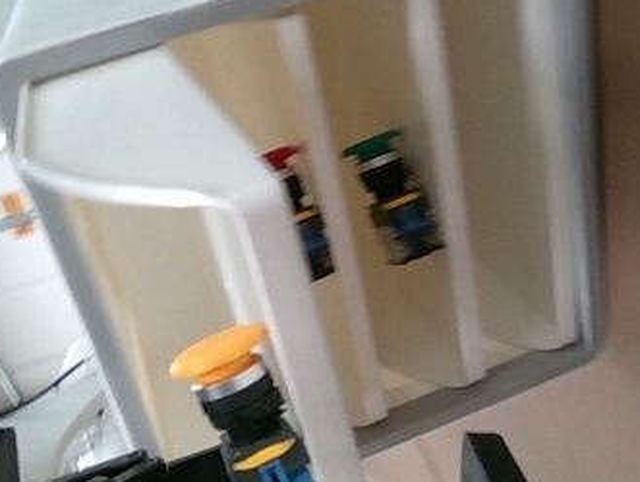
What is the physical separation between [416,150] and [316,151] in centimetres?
8.9

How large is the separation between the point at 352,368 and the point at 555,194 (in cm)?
15.6

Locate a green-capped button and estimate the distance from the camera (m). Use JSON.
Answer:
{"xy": [374, 148], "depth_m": 0.442}

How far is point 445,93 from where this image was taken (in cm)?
38.4

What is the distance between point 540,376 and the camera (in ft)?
1.569

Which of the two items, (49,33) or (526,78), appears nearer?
(49,33)

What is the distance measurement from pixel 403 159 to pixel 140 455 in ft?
0.733

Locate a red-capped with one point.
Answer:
(279, 161)

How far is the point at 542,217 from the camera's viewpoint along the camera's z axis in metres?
0.458

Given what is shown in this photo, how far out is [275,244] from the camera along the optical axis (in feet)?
0.596

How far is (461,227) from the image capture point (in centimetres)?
42.6

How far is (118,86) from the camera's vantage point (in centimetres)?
27.5

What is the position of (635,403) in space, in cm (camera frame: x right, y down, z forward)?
(19.2, 9.8, 47.3)

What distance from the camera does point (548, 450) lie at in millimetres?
623

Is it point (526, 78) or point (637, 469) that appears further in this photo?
point (637, 469)

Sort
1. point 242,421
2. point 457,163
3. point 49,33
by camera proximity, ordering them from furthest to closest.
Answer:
point 457,163
point 49,33
point 242,421

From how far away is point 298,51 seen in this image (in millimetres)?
345

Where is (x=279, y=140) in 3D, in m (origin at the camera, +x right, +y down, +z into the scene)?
(-0.024, -0.060, 0.439)

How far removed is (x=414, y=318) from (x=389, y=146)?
4.84 inches
